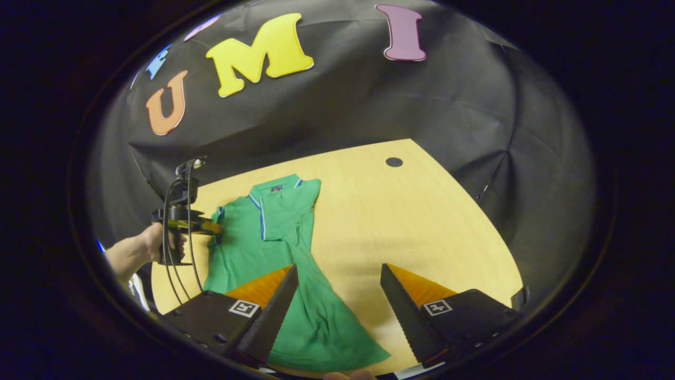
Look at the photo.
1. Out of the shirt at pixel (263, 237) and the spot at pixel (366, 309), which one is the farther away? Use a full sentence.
From the camera's viewpoint, the farther of the shirt at pixel (263, 237) and the spot at pixel (366, 309) is the shirt at pixel (263, 237).
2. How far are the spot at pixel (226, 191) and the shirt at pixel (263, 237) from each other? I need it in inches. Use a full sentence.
The spot at pixel (226, 191) and the shirt at pixel (263, 237) are 13 inches apart.
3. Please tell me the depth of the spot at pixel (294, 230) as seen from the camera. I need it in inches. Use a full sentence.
The spot at pixel (294, 230) lies at roughly 14 inches from the camera.
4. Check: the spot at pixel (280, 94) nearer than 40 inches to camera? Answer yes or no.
Yes.
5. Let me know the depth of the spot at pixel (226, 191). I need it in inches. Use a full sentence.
The range from the camera to the spot at pixel (226, 191) is 20 inches.
